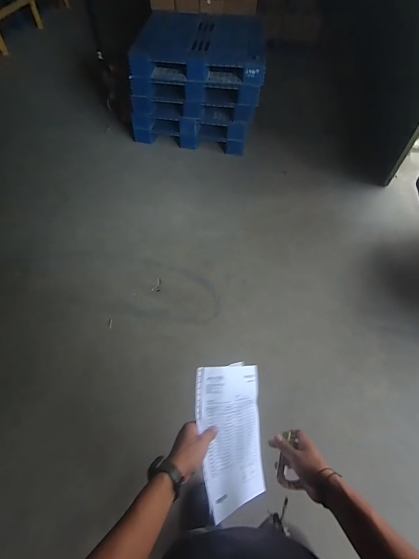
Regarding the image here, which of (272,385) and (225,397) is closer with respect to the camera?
(225,397)

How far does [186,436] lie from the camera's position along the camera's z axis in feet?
2.016

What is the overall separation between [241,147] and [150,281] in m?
1.537

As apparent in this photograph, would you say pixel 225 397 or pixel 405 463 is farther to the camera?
pixel 405 463

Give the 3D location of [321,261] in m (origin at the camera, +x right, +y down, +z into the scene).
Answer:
(0.762, -0.124, 2.036)

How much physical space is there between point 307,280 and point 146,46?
217.0cm

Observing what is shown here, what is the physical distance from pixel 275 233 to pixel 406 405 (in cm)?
131.0

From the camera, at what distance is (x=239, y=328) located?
1.865 meters

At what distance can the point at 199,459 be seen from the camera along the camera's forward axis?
589 millimetres

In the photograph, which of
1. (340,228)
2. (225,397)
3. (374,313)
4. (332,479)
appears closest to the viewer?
(332,479)

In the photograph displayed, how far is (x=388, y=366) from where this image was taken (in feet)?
5.692

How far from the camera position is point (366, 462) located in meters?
1.548

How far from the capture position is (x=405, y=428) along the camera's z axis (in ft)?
5.119

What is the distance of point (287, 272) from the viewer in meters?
2.030

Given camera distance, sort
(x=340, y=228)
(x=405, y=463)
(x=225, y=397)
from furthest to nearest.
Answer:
1. (x=340, y=228)
2. (x=405, y=463)
3. (x=225, y=397)

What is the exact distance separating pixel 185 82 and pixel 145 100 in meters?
0.382

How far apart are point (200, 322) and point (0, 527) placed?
1.314 meters

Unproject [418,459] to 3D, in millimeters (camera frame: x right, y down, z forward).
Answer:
(1028, 888, 1477)

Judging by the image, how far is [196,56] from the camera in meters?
2.320

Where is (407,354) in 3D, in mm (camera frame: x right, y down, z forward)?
(1154, 439, 1751)

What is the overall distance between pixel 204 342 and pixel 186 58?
2.146m

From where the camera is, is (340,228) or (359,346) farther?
(340,228)

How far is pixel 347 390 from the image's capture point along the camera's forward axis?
1.721 m
